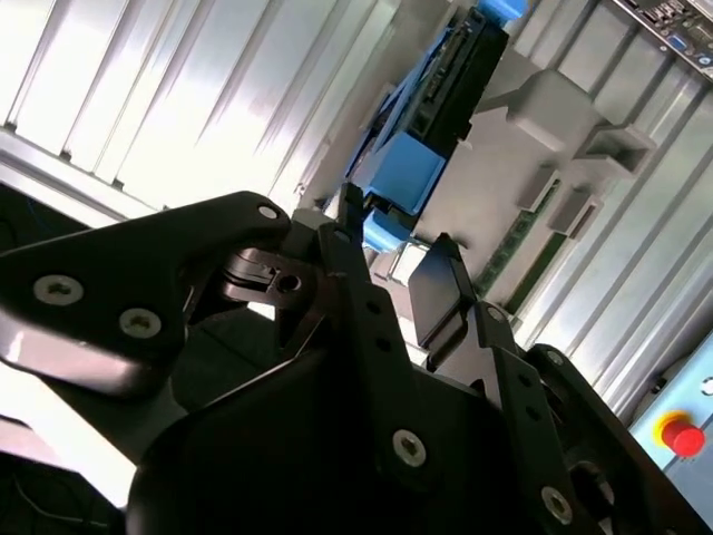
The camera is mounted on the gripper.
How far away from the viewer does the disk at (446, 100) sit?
Approximately 180 millimetres.
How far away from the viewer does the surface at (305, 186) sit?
Approximately 343 millimetres.
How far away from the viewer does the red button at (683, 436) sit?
Approximately 371 millimetres.
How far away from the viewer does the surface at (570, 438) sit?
Approximately 106 millimetres.
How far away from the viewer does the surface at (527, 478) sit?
Approximately 71 millimetres.
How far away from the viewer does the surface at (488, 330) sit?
Approximately 113 millimetres.
